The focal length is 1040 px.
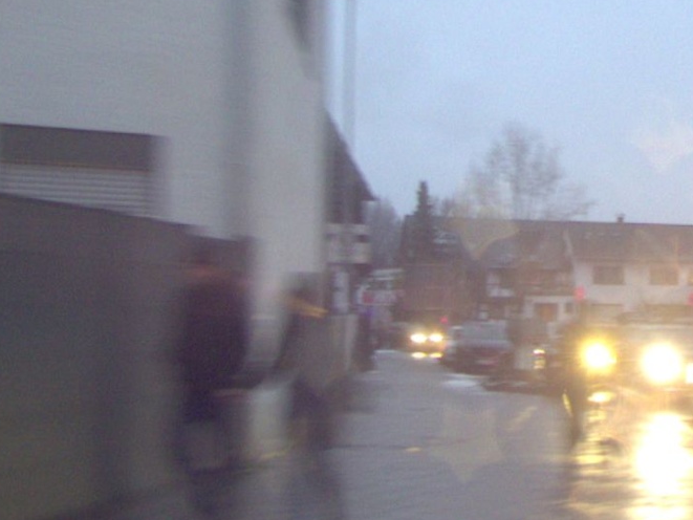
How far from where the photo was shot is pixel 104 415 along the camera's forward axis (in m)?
7.03

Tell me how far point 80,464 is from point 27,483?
1.50 feet

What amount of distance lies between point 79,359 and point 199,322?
0.78 m

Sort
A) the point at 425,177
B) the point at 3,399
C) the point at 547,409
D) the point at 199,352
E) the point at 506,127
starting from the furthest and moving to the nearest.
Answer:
1. the point at 425,177
2. the point at 506,127
3. the point at 547,409
4. the point at 199,352
5. the point at 3,399

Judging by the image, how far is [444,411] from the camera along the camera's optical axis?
17490mm

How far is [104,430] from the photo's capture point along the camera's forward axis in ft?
23.0

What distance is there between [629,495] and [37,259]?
190 inches

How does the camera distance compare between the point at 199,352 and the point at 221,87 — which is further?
the point at 221,87

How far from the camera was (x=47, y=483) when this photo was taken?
6487mm

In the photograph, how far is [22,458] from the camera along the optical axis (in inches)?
248

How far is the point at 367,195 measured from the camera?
1482 inches

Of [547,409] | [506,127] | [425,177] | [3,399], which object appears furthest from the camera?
[425,177]

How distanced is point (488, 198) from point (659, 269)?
54.9 meters

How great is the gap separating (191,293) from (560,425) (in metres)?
3.56

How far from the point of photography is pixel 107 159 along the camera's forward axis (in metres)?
9.68

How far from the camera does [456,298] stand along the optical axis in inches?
1918

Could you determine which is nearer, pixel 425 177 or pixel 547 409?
pixel 547 409

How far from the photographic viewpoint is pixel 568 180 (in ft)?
79.0

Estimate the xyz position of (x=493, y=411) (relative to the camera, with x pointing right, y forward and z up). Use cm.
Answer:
(252, 1750, -248)

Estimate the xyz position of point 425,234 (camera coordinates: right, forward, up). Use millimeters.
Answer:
(6099, 78727, 1859)

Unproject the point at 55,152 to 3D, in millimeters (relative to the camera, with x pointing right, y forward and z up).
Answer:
(-2453, 9616, 873)

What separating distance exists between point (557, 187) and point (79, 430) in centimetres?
1871

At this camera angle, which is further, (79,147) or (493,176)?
(493,176)
